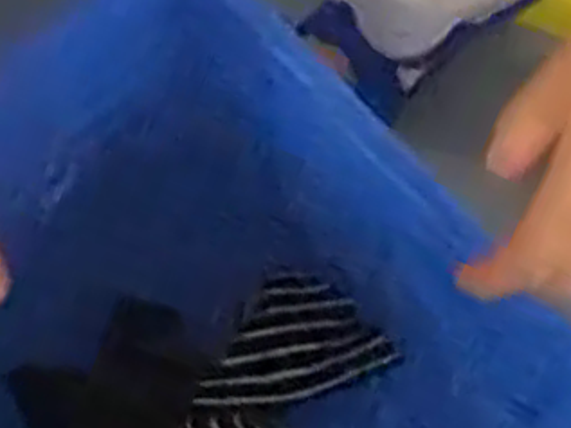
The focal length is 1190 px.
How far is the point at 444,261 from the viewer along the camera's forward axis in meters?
0.65

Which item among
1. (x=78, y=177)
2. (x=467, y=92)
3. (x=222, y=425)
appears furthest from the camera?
(x=467, y=92)

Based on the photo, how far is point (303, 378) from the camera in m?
0.65

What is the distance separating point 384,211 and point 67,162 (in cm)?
19.0

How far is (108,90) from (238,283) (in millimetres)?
137

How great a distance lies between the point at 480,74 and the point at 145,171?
2.167 feet

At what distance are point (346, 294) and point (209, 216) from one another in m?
0.10

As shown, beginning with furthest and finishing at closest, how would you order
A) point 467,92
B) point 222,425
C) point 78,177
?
point 467,92, point 78,177, point 222,425

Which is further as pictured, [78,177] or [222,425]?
[78,177]

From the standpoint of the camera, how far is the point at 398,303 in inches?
25.82

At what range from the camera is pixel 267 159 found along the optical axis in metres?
0.70

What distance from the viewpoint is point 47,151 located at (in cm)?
70.1

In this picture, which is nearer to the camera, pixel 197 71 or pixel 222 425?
pixel 222 425

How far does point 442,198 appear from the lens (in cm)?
65.7

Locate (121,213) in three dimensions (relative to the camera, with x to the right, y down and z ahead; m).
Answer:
(-0.097, 0.000, 0.704)

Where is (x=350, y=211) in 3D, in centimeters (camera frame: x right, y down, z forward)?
(3.7, -0.1, 67.9)

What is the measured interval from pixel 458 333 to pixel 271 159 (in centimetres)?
15.3

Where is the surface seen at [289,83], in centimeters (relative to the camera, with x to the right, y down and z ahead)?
(0.2, -7.6, 69.9)

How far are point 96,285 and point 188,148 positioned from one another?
97mm

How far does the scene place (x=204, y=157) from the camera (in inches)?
27.69

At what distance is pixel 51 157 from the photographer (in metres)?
0.70

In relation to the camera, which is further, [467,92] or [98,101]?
[467,92]

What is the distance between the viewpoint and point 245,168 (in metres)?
0.70
